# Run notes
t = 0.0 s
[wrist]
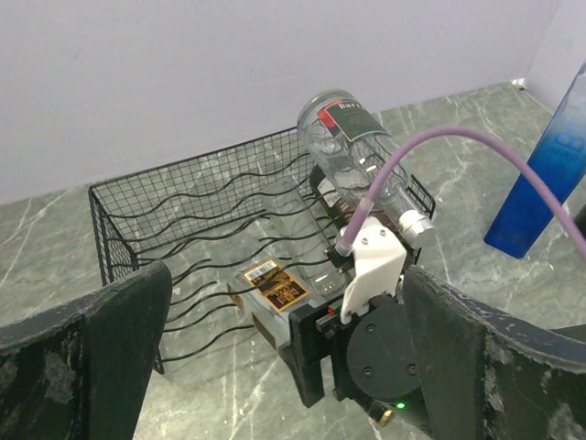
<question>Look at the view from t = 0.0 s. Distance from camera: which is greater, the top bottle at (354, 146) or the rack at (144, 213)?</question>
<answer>rack</answer>
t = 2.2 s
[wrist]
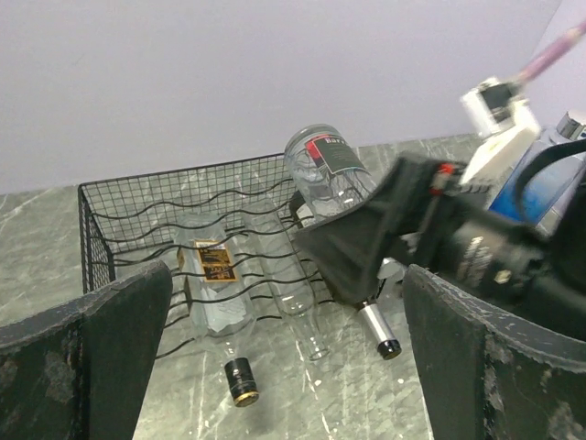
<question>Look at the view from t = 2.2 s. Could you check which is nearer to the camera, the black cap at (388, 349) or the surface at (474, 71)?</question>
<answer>black cap at (388, 349)</answer>
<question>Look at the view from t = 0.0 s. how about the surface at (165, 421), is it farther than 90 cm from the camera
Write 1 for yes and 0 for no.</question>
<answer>0</answer>
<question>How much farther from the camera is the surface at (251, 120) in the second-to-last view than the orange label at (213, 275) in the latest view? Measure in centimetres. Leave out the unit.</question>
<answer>21.8</answer>
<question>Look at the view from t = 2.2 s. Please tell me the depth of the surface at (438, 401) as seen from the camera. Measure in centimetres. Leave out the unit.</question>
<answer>11.1</answer>
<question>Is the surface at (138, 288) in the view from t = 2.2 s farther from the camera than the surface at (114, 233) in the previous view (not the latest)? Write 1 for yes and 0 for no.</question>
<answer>0</answer>
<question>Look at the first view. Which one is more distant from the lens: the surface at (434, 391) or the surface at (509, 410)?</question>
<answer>surface at (434, 391)</answer>
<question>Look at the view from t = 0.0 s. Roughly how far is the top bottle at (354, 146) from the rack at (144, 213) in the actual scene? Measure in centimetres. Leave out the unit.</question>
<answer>37.9</answer>
